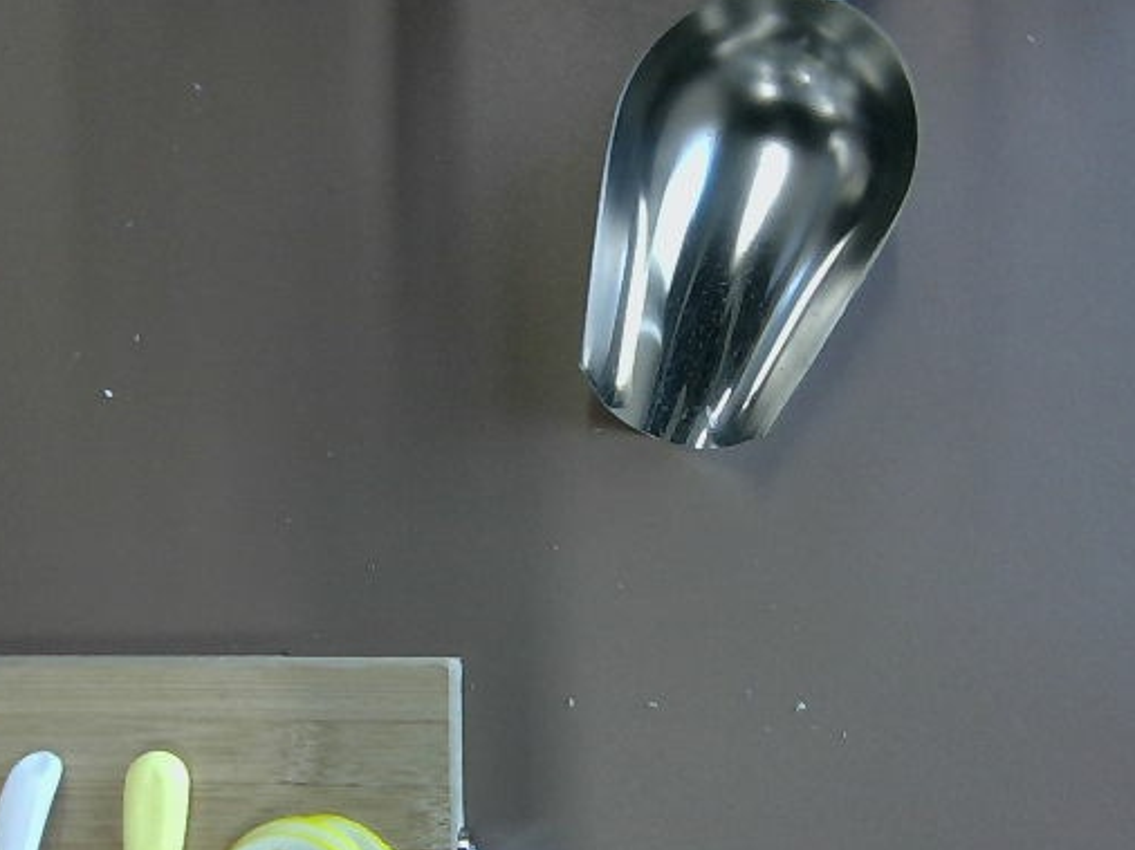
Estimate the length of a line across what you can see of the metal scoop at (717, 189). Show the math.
Actual size ≈ 9.3 cm
Opposite edges: (607, 165), (889, 228)
Size in the image = √((889 - 607)² + (228 - 165)²) = 289 px
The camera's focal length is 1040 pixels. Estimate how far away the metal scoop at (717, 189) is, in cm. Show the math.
Distance = focal length · actual size / size in the image = 1040 · 9.3 / 289 = 33.5 cm
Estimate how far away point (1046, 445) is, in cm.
35.8
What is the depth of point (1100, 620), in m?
0.355
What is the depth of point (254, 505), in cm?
38.1
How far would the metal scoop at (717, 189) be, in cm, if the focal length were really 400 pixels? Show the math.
Distance = focal length · actual size / size in the image = 400 · 9.3 / 289 = 12.9 cm
